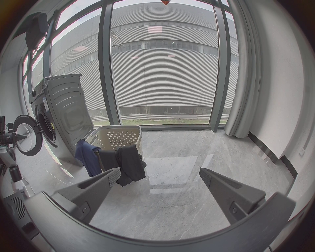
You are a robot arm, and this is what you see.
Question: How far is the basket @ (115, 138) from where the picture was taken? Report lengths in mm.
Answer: Somewhere near 683 millimetres.

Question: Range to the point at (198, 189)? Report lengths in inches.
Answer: Close to 19.7 inches.

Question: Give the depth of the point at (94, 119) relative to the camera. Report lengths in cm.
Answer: That's 124.1 centimetres.

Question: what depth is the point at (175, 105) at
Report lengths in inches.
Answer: Depth: 45.3 inches.

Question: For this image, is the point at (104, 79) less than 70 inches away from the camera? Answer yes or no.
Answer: yes

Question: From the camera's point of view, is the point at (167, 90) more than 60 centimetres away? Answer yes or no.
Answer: yes

